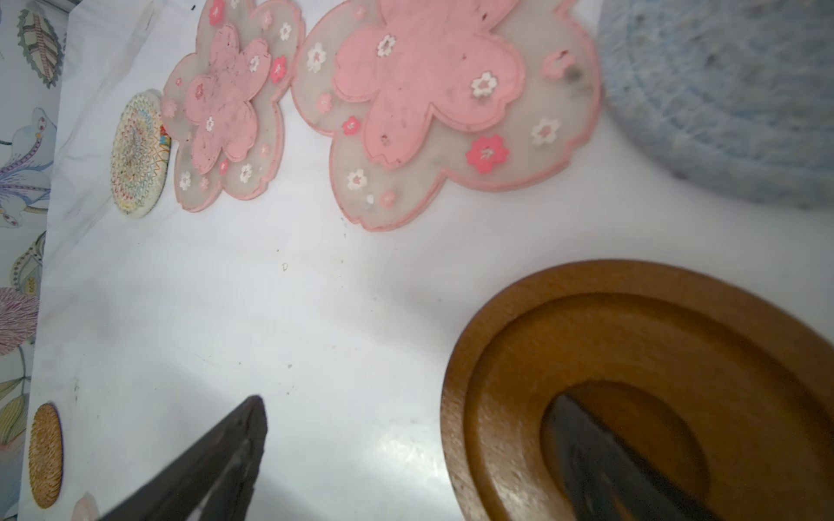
Query: Exercise: find the lateral displacement from the fingertips to the brown disc at pixel 632,338.
[1] 7 cm right
[2] 7 cm left
Result: [1] 7 cm right
Query: What is the vertical displacement of the brown disc at pixel 632,338 from the gripper axis in the gripper frame?
[1] 3 cm down
[2] 3 cm up
Result: [2] 3 cm up
Query: If I'm looking through this camera, how far away is the brown disc at pixel 632,338?
[1] 9 cm
[2] 13 cm
Result: [1] 9 cm
